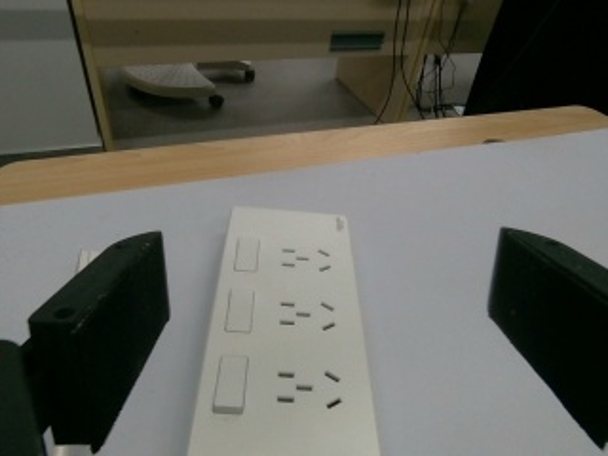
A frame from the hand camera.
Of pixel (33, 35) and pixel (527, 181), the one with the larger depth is pixel (33, 35).
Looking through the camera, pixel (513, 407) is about 9.3 inches away.
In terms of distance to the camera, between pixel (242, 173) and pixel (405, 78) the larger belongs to pixel (405, 78).
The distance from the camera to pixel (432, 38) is 61.1 inches.
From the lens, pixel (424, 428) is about 8.7 inches away.
